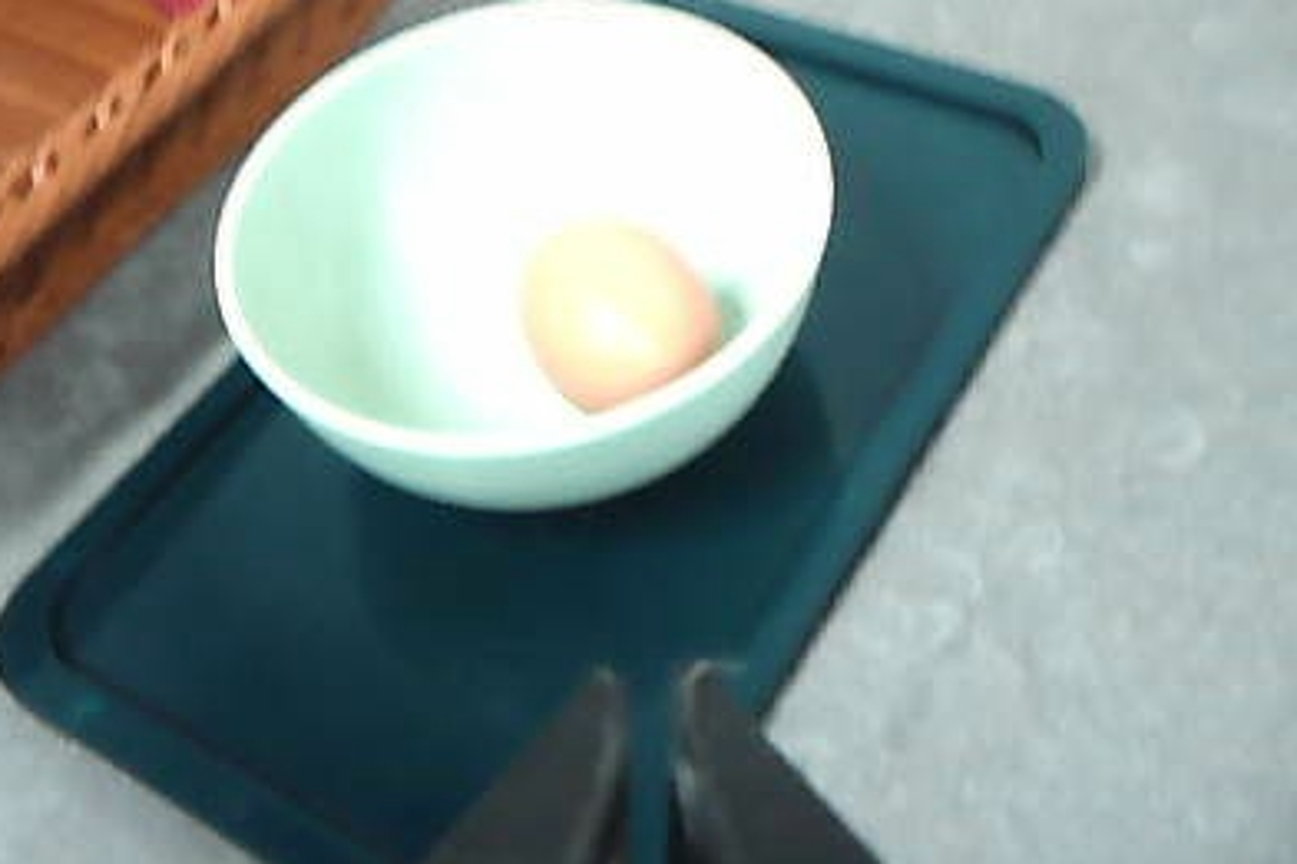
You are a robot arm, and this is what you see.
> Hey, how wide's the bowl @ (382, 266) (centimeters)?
12.8 cm
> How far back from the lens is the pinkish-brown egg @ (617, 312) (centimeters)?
33.9 cm
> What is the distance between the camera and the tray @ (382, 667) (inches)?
12.8 in
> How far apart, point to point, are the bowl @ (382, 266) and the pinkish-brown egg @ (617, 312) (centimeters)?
6.2 cm
